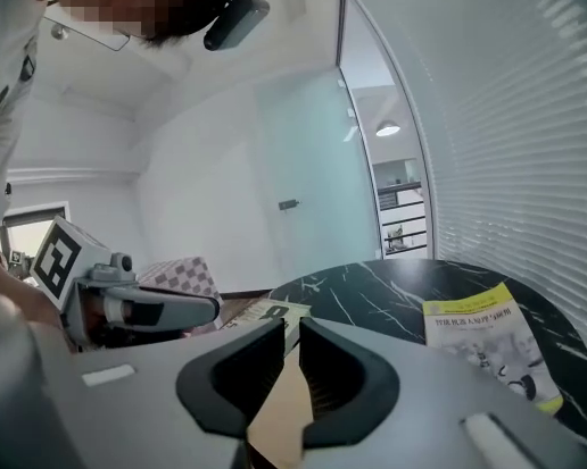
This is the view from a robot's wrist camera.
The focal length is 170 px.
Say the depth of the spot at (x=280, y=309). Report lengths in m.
0.40 metres
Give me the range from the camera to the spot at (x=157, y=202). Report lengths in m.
1.94 metres
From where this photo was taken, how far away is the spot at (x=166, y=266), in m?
1.17 metres
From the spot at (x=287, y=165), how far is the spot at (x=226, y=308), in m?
1.72 metres
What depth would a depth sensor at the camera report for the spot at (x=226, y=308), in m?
1.86 metres
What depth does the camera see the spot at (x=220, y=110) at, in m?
1.60 metres
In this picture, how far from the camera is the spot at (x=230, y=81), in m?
1.52 metres
